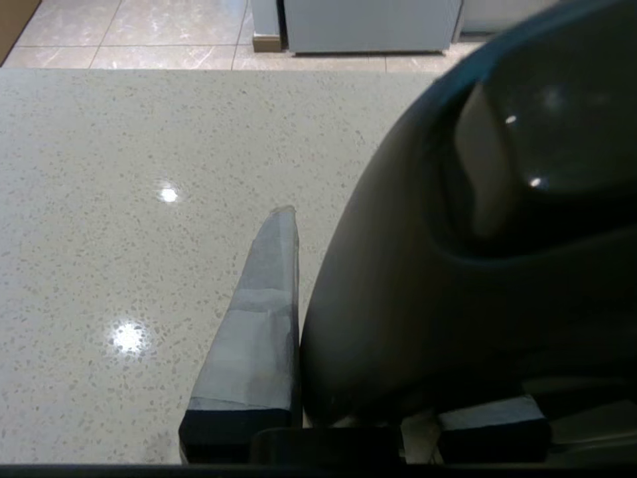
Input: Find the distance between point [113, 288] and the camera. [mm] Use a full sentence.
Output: Seen from the camera, point [113, 288] lies at a depth of 315 mm.
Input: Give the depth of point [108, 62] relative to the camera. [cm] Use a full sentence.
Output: Relative to the camera, point [108, 62] sits at a depth of 179.0 cm.
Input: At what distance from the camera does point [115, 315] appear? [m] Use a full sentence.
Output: The estimated depth of point [115, 315] from the camera is 0.304 m.
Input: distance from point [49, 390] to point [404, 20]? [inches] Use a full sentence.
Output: The actual distance between point [49, 390] and point [404, 20] is close to 61.2 in.
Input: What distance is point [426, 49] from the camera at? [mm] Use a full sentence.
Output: In camera coordinates, point [426, 49] has a depth of 1580 mm.
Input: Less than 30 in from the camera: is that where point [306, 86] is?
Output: yes
